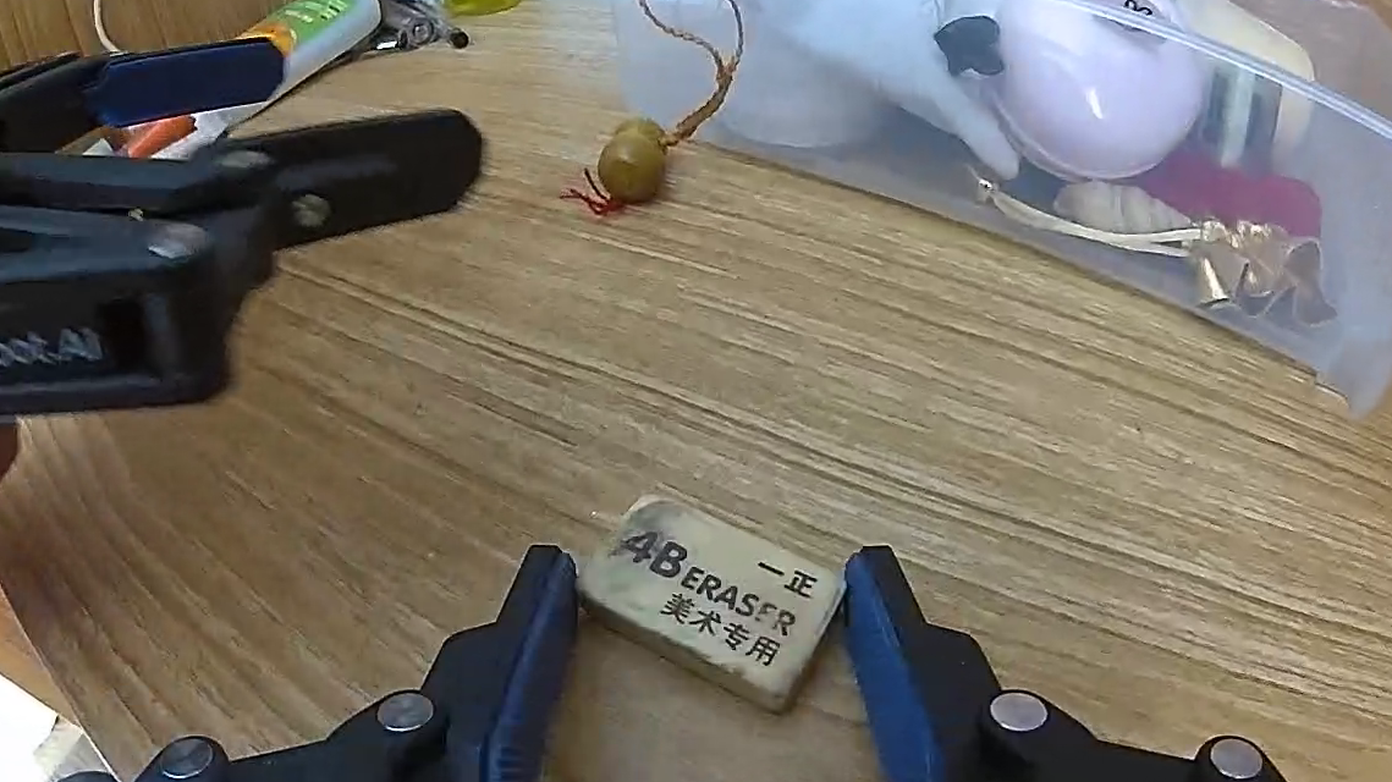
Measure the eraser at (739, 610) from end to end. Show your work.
Real span ≈ 3.9 cm
Edge pixels: (602, 546), (817, 646)
Span in pixels = √((817 - 602)² + (646 - 546)²) = 237 px
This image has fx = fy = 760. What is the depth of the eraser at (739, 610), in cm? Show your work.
Distance = focal length · real span / span in pixels = 760 · 3.9 / 237 = 12.5 cm
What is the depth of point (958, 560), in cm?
13.1
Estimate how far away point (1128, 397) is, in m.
0.156
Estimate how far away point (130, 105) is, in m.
0.137
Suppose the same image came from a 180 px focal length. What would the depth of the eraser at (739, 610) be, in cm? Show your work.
Distance = focal length · real span / span in pixels = 180 · 3.9 / 237 = 3.0 cm
